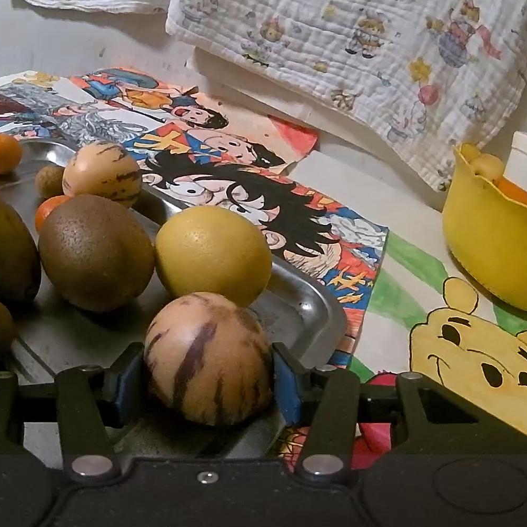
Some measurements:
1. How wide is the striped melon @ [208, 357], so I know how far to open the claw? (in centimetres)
4.1
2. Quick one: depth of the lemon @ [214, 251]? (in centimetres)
18.5
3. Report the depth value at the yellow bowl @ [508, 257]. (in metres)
0.268
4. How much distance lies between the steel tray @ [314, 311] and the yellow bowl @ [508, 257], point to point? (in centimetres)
20.5
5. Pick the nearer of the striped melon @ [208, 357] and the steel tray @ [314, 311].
striped melon
